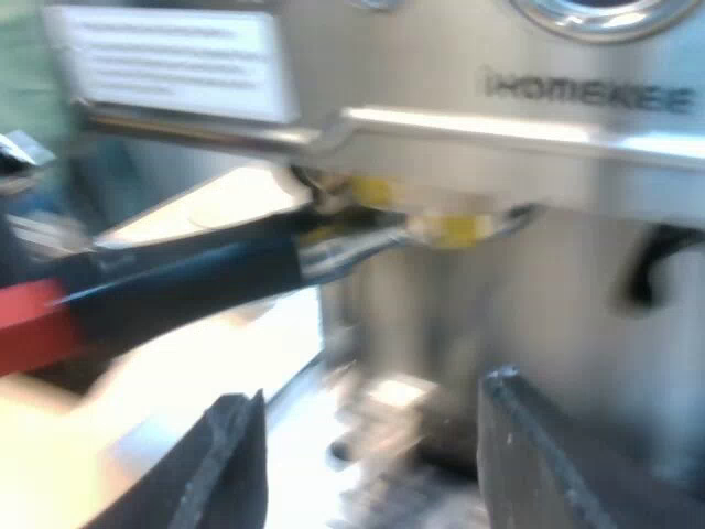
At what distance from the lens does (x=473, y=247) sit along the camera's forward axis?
290 millimetres

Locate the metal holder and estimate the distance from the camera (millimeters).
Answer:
(441,227), 224 millimeters

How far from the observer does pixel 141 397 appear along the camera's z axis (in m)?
0.442

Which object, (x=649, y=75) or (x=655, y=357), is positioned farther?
(x=655, y=357)

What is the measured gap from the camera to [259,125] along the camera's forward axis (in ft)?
0.574

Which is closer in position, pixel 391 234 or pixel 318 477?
pixel 391 234

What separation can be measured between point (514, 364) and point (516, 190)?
0.175 m

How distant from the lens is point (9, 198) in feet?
0.716

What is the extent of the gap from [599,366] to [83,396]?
8.01 inches

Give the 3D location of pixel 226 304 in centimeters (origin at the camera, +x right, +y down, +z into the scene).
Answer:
(-4.5, 0.9, 22.2)

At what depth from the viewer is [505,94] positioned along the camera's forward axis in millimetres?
139

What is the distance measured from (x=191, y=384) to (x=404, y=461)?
0.198 meters

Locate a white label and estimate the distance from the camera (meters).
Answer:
[165, 62], 0.179 meters

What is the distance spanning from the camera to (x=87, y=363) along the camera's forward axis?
20.8 centimetres

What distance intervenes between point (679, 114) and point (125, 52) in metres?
0.140

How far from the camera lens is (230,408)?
11.1 centimetres

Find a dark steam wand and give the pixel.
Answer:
(642, 280)

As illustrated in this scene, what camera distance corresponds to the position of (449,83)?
144 millimetres

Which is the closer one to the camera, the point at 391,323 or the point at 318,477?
the point at 318,477

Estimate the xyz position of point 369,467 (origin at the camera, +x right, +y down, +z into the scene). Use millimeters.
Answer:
(3, 85, 302)
